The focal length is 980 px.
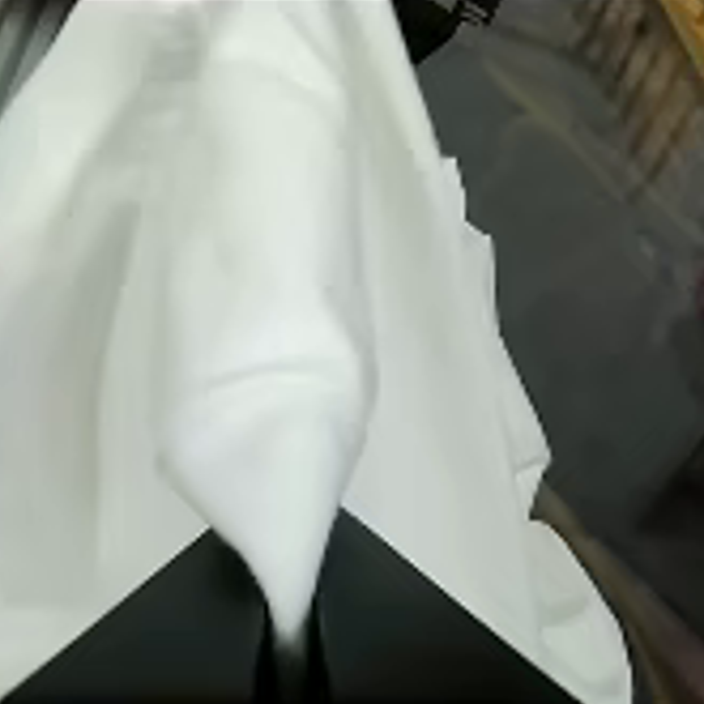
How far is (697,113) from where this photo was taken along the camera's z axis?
77.0 centimetres

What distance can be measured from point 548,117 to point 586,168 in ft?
0.196

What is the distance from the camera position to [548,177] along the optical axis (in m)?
0.670

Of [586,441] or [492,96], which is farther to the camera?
[492,96]

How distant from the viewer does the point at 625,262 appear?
62.6 cm

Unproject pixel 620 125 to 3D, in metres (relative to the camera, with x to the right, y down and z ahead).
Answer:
(0.193, -0.163, 0.733)

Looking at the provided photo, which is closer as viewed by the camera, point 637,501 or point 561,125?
point 637,501

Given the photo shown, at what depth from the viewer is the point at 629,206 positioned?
2.189 ft

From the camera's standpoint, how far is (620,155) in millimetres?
707

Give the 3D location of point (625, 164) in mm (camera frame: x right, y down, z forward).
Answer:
(188, -129, 700)

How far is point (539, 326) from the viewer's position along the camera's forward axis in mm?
568

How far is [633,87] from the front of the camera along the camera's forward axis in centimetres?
77.6

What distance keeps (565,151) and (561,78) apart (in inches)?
3.83

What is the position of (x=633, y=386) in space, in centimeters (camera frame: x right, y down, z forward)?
(15.5, 1.9, 55.3)

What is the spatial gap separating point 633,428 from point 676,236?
0.586 feet

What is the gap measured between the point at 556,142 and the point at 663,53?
0.190m

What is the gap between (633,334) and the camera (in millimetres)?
581

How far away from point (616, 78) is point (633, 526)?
1.364 feet

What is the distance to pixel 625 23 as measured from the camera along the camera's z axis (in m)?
0.842

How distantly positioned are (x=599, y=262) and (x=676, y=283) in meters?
0.050

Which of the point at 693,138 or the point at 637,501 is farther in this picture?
the point at 693,138
